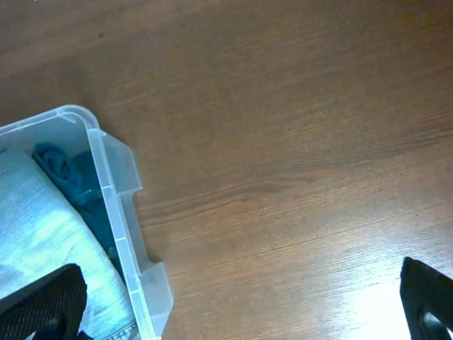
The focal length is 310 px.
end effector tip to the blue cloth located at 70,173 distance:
31.1 cm
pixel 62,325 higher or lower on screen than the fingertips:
lower
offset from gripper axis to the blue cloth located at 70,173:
18.3 cm left; 7.7 cm down
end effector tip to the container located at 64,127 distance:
29.6 cm
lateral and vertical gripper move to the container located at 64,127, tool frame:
17.6 cm left; 2.2 cm down
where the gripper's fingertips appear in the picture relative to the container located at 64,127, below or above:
below
